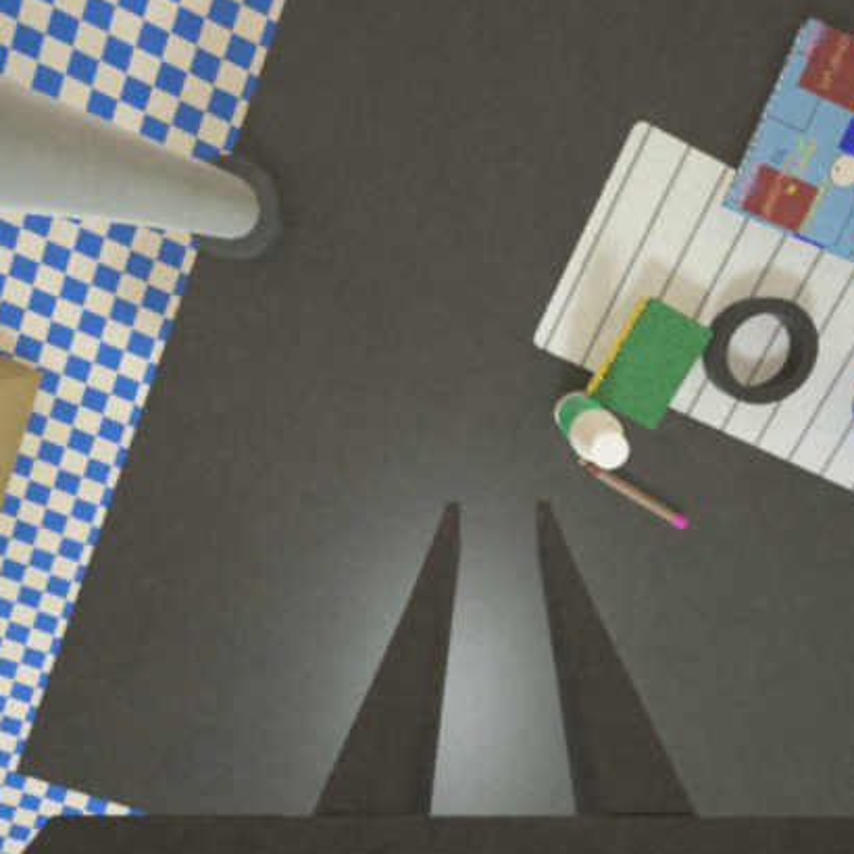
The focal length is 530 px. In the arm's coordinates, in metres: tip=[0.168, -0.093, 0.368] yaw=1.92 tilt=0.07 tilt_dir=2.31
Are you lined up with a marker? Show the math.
Marker: pixel (636, 494)
Going straight down, the gripper lands at: (472, 355)
Offset right in the picture ~ 0.170 m
Offset up in the picture ~ -0.151 m
Picture right, in the arm's axes = (cos(yaw), sin(yaw)) = (cos(1.92), sin(1.92)) = (-0.342, 0.940)
Picture up, in the arm's axes = (-sin(yaw), cos(yaw)) = (-0.940, -0.342)
Move = offset right * picture right + offset up * picture up = 0.170 * (-0.342, 0.940) + (-0.151) * (-0.940, -0.342) = (0.084, 0.211) m
Goal = tip + move = (0.168, -0.093) + (0.084, 0.211) = (0.252, 0.118) m
Distance to move = sqrt(0.084**2 + 0.211**2) = 0.227 m
Lined up (within 0.02 m)? 0.227 >= 0.02, so no
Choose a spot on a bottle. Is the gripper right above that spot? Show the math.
Bottle: pixel (592, 430)
Going straight down, the gripper lands at: (472, 355)
Offset right in the picture ~ 0.099 m
Offset up in the picture ~ -0.051 m
Picture right, in the arm's axes = (cos(yaw), sin(yaw)) = (cos(1.92), sin(1.92)) = (-0.342, 0.940)
Picture up, in the arm's axes = (-sin(yaw), cos(yaw)) = (-0.940, -0.342)
Move = offset right * picture right + offset up * picture up = 0.099 * (-0.342, 0.940) + (-0.051) * (-0.940, -0.342) = (0.014, 0.111) m
Goal = tip + move = (0.168, -0.093) + (0.014, 0.111) = (0.182, 0.018) m
Distance to move = sqrt(0.014**2 + 0.111**2) = 0.112 m
Lined up (within 0.02 m)? 0.112 >= 0.02, so no
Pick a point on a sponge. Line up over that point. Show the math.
Sponge: pixel (648, 361)
Going straight down, the gripper lands at: (472, 355)
Offset right in the picture ~ 0.170 m
Offset up in the picture ~ -0.004 m
Picture right, in the arm's axes = (cos(yaw), sin(yaw)) = (cos(1.92), sin(1.92)) = (-0.342, 0.940)
Picture up, in the arm's axes = (-sin(yaw), cos(yaw)) = (-0.940, -0.342)
Move = offset right * picture right + offset up * picture up = 0.170 * (-0.342, 0.940) + (-0.004) * (-0.940, -0.342) = (-0.054, 0.161) m
Goal = tip + move = (0.168, -0.093) + (-0.054, 0.161) = (0.114, 0.068) m
Distance to move = sqrt((-0.054)**2 + 0.161**2) = 0.170 m
Lined up before moving (within 0.02 m)? 0.170 >= 0.02, so no
